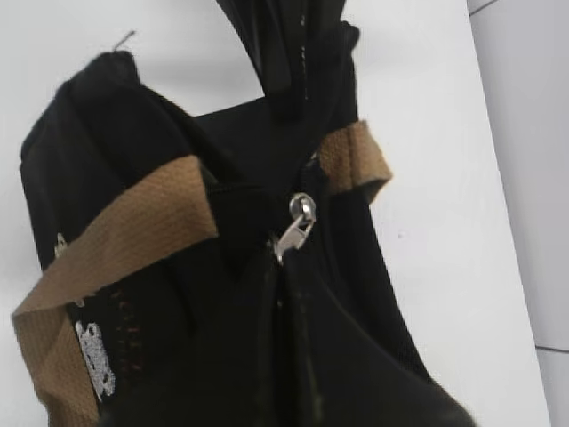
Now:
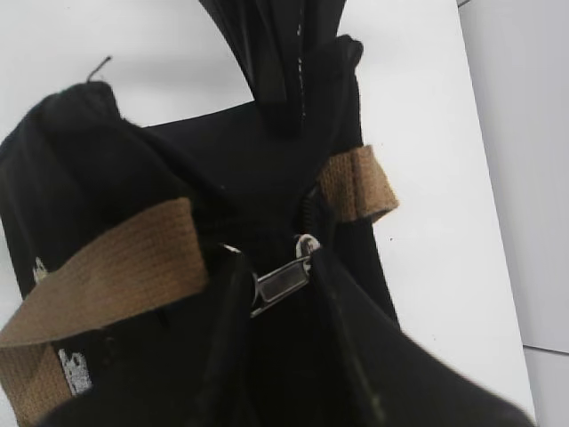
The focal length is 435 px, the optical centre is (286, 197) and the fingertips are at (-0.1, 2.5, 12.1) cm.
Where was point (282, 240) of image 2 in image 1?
[279, 201]
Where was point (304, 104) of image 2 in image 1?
[306, 88]
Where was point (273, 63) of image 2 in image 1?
[278, 51]
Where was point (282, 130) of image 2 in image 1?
[288, 115]
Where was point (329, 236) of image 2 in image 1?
[324, 203]
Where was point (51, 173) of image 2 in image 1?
[75, 140]
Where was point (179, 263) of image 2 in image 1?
[190, 213]
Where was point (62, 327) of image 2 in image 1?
[82, 288]
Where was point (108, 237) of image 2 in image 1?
[125, 195]
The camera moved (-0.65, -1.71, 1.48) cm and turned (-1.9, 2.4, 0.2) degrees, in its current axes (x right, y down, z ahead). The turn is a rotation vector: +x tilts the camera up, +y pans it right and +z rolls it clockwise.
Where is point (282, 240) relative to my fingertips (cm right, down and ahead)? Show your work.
In image 1: (279, 201)
Lens distortion: small
Without the rotation = (279, 201) rotated by (1.9, -2.4, -0.2) degrees = (261, 187)
Parallax in y = 187 - 240 = -53 px
Pixels from centre = 187 - 197 = -10 px
Depth = (focal length × move down - pixels from centre × move ahead) / parallax = (435 × (-1.71) - (-10) × 1.48) / (-53) = (-743.85 - (-14.8)) / (-53) = -729.05 / (-53) = 13.8 cm
Right of the camera = (x - centre x) × depth / focal length = (282 - 286) × 13.8 / 435 = -0.1 cm
Down from the camera = (y - centre y) × depth / focal length = (240 - 197) × 13.8 / 435 = 1.4 cm
Offset = (right, down, depth) - fingertips = (-0.1, 1.4, 13.8) - (-0.1, 2.5, 12.1) = (0.0, -1.1, 1.7) cm
Between the fingers? no
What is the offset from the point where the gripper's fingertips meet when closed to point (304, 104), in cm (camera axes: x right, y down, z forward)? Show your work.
In image 1: (306, 88)
Lens distortion: small
Without the rotation = (306, 88) rotated by (1.9, -2.4, -0.2) degrees = (287, 73)
Parallax in y = 73 - 104 = -31 px
Pixels from centre = 73 - 197 = -124 px
Depth = (focal length × move down - pixels from centre × move ahead) / parallax = (435 × (-1.71) - (-124) × 1.48) / (-31) = (-743.85 - (-183.52)) / (-31) = -560.33 / (-31) = 18.1 cm
Right of the camera = (x - centre x) × depth / focal length = (304 - 286) × 18.1 / 435 = 0.7 cm
Down from the camera = (y - centre y) × depth / focal length = (104 - 197) × 18.1 / 435 = -3.9 cm
Offset = (right, down, depth) - fingertips = (0.7, -3.9, 18.1) - (-0.1, 2.5, 12.1) = (0.8, -6.4, 6.0) cm
Between the fingers? no
